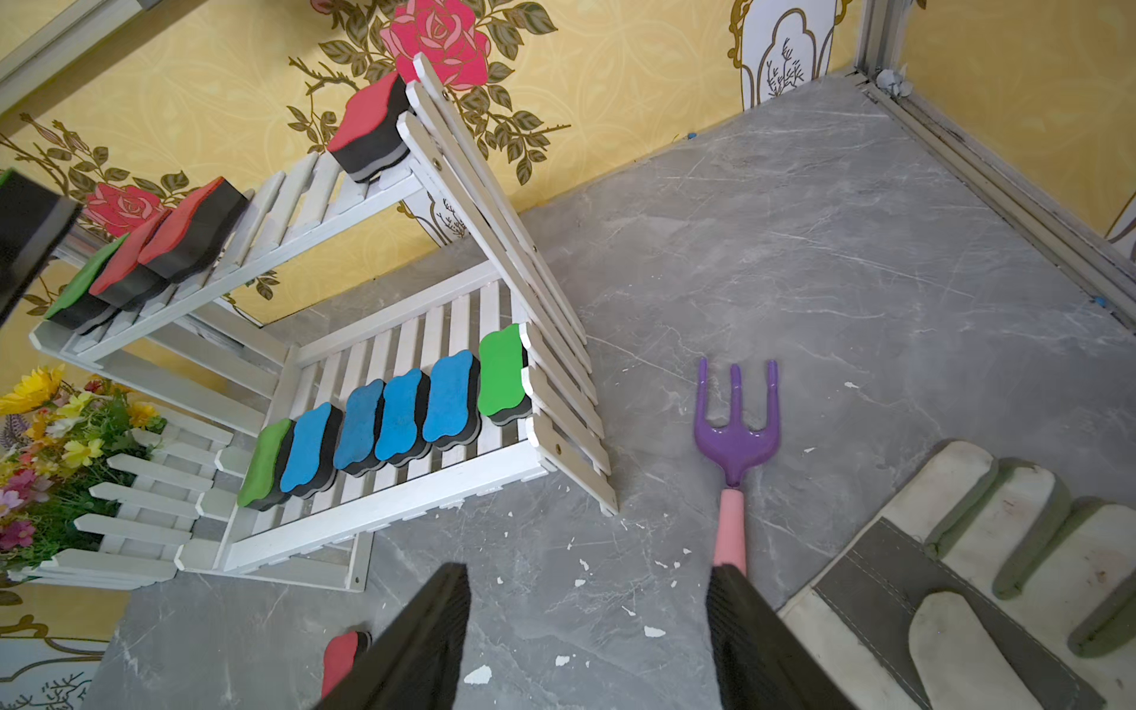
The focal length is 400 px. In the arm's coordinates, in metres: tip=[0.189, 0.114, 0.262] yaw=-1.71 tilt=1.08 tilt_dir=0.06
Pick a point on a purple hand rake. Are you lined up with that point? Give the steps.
Purple hand rake: at (734, 423)
Where the gripper would land, going straight down: (704, 624)
Gap right in the picture ≈ 0.049 m
Gap up in the picture ≈ 0.144 m
Picture right, in the arm's axes = (cos(yaw), sin(yaw)) = (cos(-1.71), sin(-1.71)) = (-0.139, -0.990)
Picture up, in the arm's axes = (-sin(yaw), cos(yaw)) = (0.990, -0.139)
Move = gap right × picture right + gap up × picture up = 0.049 × (-0.139, -0.990) + 0.144 × (0.990, -0.139) = (0.136, -0.069) m
Goal = tip + move = (0.189, 0.114) + (0.136, -0.069) = (0.325, 0.045) m
Distance to move = √(0.136² + (-0.069)²) = 0.153 m
Lined up (within 0.02 m)? 0.153 ≥ 0.02, so no
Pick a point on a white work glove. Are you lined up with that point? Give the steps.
White work glove: at (958, 583)
Where the gripper would land, going straight down: (704, 624)
Gap right in the picture ≈ 0.165 m
Gap up in the picture ≈ 0.021 m
Picture right, in the arm's axes = (cos(yaw), sin(yaw)) = (cos(-1.71), sin(-1.71)) = (-0.139, -0.990)
Picture up, in the arm's axes = (-sin(yaw), cos(yaw)) = (0.990, -0.139)
Move = gap right × picture right + gap up × picture up = 0.165 × (-0.139, -0.990) + 0.021 × (0.990, -0.139) = (-0.002, -0.166) m
Goal = tip + move = (0.189, 0.114) + (-0.002, -0.166) = (0.187, -0.052) m
Distance to move = √((-0.002)² + (-0.166)²) = 0.166 m
Lined up (within 0.02 m)? 0.166 ≥ 0.02, so no
